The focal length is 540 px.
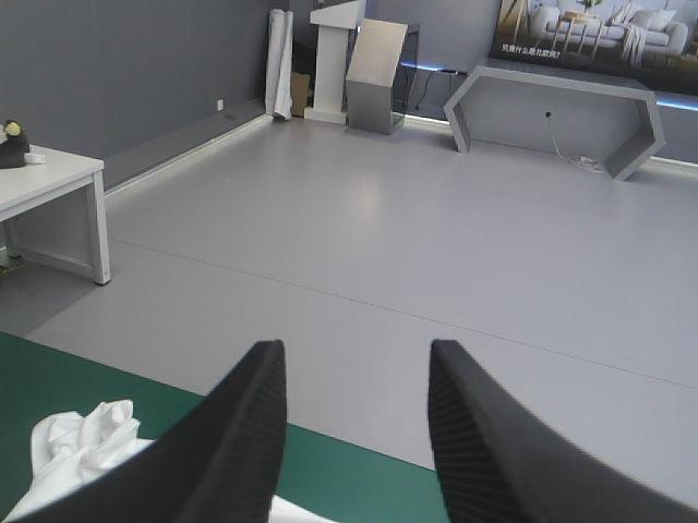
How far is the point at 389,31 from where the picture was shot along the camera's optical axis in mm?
3344

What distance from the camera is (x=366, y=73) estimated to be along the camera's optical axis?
3.372 m

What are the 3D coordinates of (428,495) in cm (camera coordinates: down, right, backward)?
(35.7, 11.1, -74.8)

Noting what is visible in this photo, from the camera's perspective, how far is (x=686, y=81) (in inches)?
139.10

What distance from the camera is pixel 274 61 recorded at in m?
3.585

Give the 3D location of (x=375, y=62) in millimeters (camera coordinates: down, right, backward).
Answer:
(-1083, 173, -3362)

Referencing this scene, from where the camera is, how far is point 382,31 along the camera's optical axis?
335.3cm

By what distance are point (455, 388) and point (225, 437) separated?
4.1 centimetres

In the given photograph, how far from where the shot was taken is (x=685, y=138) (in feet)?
11.866

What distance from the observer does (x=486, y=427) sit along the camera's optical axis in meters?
0.082

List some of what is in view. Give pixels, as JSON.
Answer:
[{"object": "T-shirt", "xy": [76, 437]}]

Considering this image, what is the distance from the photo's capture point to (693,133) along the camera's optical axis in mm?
3600

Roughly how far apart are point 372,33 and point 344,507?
3.113 m
